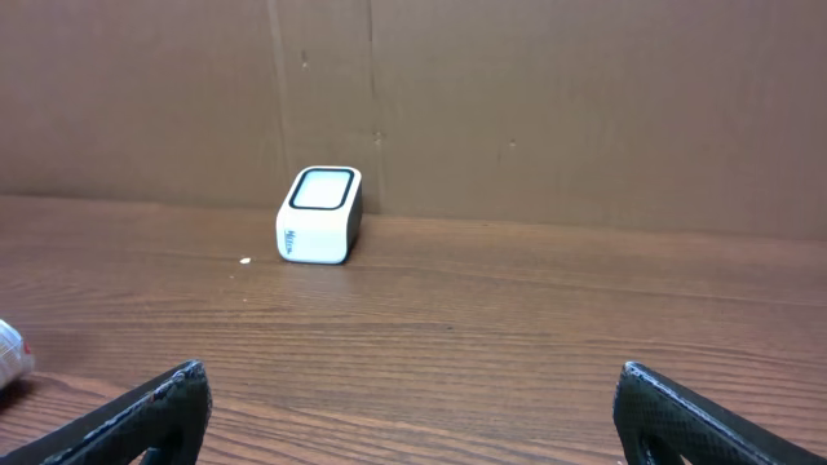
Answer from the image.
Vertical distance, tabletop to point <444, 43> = 25 cm
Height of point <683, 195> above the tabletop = 5 cm
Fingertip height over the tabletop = 19 cm
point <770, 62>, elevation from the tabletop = 22 cm
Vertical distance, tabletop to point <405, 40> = 25 cm
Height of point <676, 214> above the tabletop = 2 cm
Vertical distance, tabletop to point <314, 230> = 5 cm
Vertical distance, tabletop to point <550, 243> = 0 cm
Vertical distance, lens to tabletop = 26 cm
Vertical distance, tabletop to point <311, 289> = 0 cm
